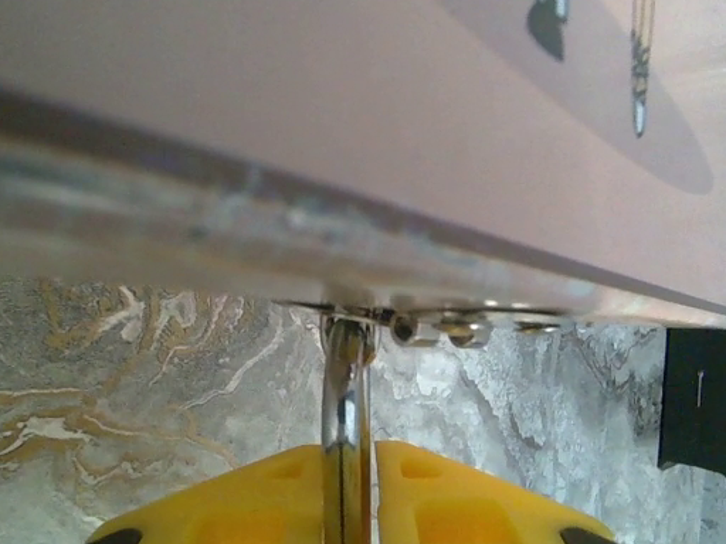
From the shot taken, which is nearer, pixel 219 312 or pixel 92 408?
pixel 92 408

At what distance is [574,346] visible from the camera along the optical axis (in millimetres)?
272

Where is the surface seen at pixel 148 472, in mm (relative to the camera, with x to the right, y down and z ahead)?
(-43, 40, 109)

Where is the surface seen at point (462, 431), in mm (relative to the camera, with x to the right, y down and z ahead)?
(35, 56, 198)

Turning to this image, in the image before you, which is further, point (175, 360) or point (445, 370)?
point (445, 370)

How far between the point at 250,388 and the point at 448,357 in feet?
0.272

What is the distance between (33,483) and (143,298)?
0.037 m

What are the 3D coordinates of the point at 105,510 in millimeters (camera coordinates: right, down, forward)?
(-49, 45, 103)

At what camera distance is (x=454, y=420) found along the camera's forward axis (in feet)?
0.635

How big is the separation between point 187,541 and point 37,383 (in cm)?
5.1

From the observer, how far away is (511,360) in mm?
223

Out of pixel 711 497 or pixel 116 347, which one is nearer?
pixel 116 347

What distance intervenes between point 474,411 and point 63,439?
0.470ft

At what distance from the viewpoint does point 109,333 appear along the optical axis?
103 mm

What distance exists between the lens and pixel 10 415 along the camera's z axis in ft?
0.296

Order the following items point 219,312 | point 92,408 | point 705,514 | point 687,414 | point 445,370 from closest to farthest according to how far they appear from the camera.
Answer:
point 92,408 → point 219,312 → point 445,370 → point 687,414 → point 705,514

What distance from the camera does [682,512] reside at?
0.446 metres

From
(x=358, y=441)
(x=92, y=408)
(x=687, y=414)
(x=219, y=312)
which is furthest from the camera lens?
(x=687, y=414)

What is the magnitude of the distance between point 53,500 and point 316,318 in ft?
0.228

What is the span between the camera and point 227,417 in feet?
0.405

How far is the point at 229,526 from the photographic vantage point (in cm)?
6.8

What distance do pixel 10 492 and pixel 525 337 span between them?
0.623 ft

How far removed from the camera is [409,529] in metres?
0.065
